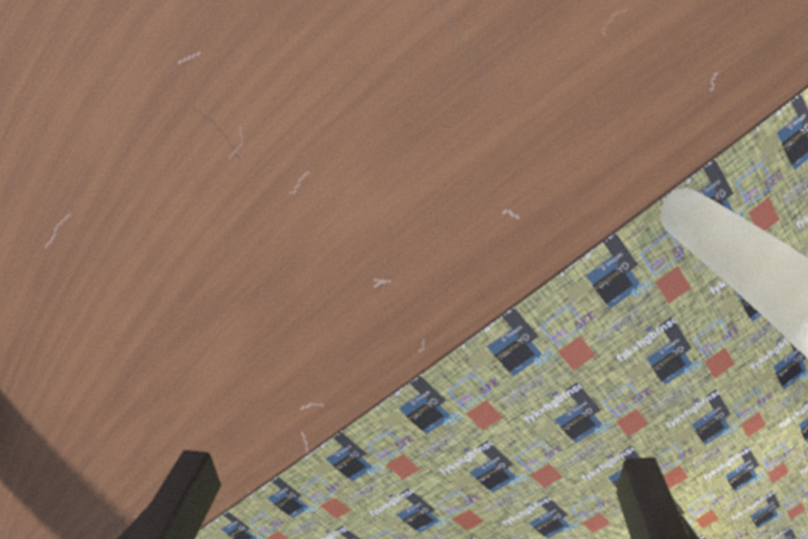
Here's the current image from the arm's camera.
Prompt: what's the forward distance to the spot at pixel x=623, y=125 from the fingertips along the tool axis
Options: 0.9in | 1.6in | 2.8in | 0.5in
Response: 2.8in

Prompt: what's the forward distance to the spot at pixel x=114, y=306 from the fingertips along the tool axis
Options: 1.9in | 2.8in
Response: 2.8in

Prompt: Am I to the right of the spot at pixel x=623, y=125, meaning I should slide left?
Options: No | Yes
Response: No

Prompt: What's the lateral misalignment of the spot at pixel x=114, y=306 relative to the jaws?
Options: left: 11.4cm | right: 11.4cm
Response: left: 11.4cm

